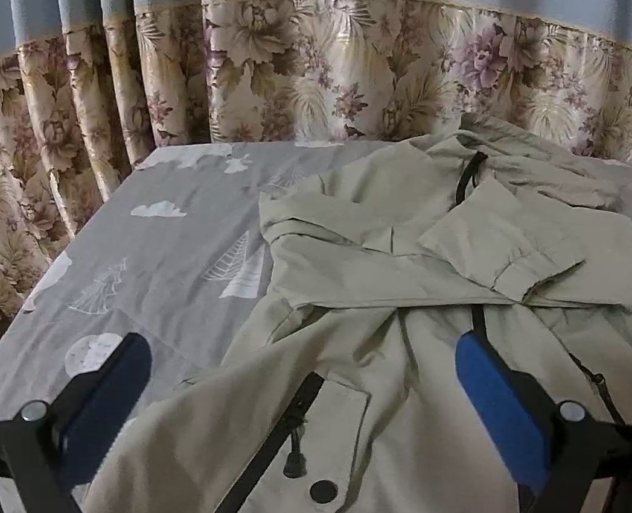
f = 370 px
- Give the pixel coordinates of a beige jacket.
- x=392, y=358
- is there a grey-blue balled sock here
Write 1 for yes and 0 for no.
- 0
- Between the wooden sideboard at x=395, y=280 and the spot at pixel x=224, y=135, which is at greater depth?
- wooden sideboard not found
